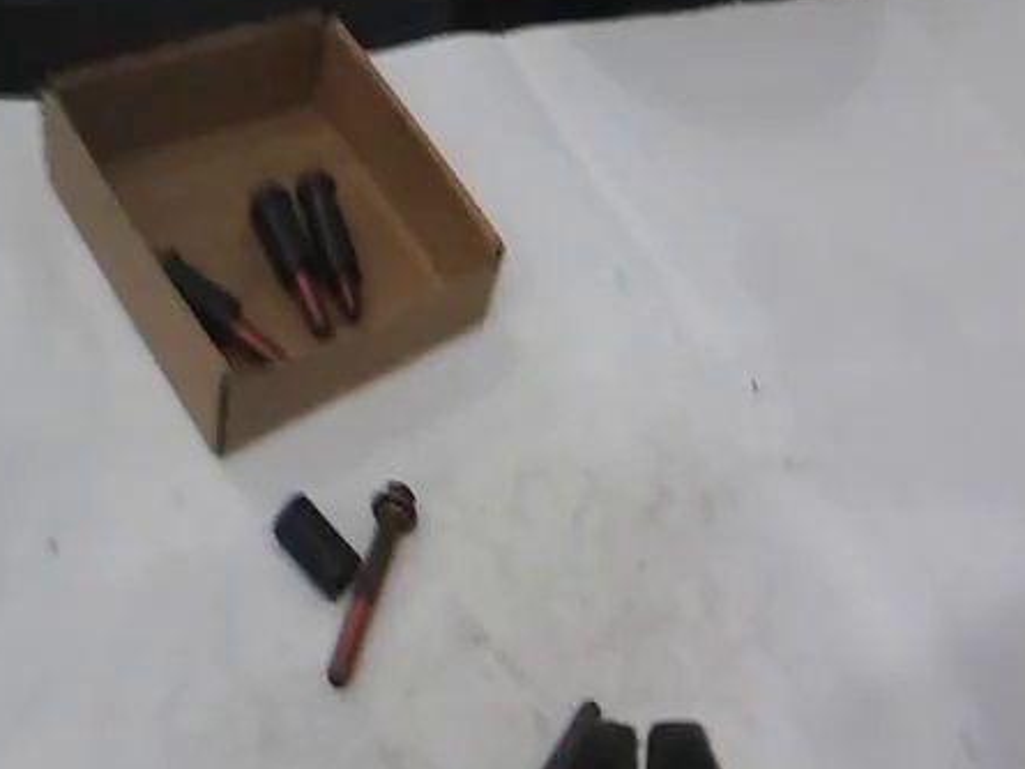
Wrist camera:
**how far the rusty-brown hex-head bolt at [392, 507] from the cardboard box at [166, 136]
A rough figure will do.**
Around 19 centimetres, point to point.

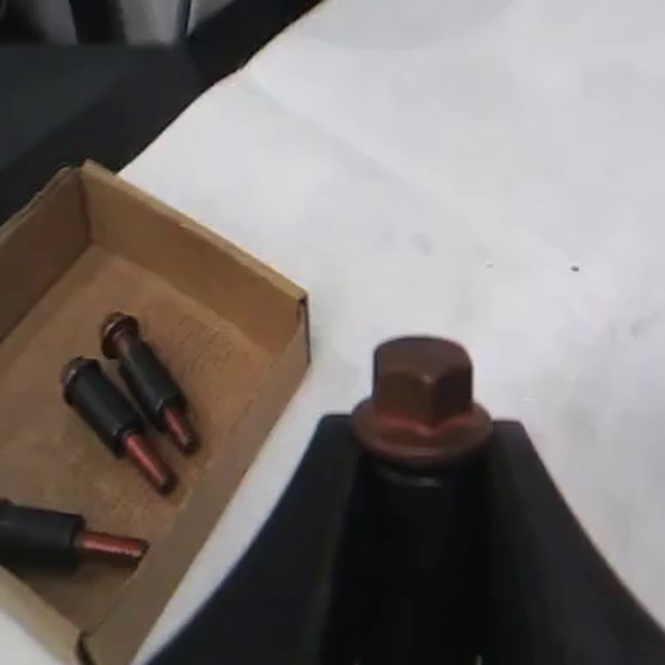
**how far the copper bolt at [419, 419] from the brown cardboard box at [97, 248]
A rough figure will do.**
Around 30 centimetres, point to point.

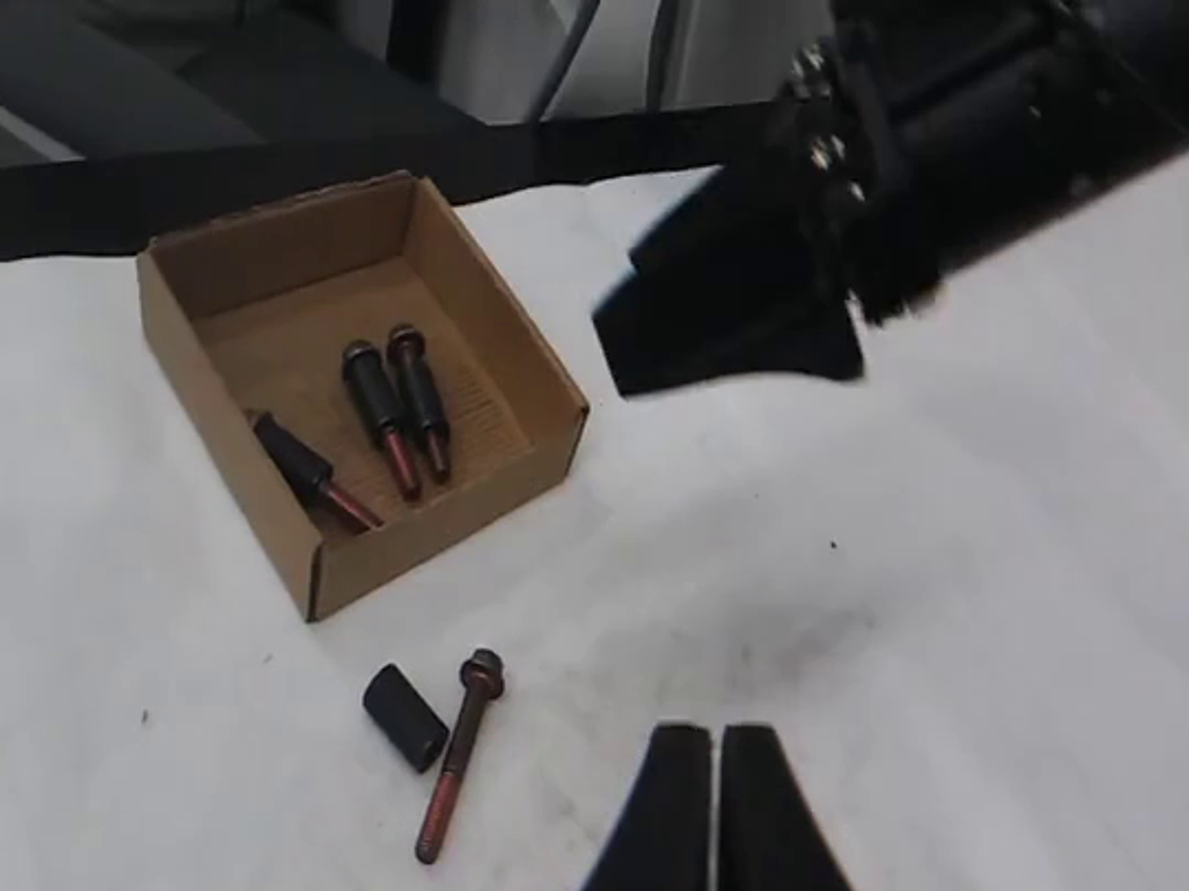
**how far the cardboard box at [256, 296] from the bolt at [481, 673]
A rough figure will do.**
Around 20 centimetres, point to point.

